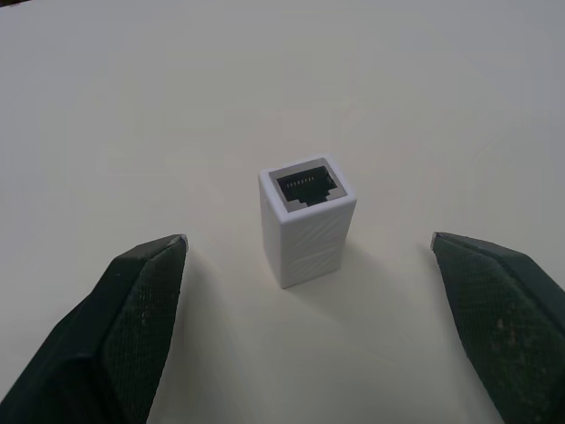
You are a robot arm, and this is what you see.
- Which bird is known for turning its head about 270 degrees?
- The owl is known for turning its head about 270 degrees.
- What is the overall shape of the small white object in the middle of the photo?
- A rectangular block
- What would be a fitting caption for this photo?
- Network coupler between gripper fingers
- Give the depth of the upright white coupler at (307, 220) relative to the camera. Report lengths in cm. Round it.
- 8 cm
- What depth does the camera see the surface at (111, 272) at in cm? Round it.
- 7 cm
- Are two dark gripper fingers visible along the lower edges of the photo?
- Yes, one on each side.
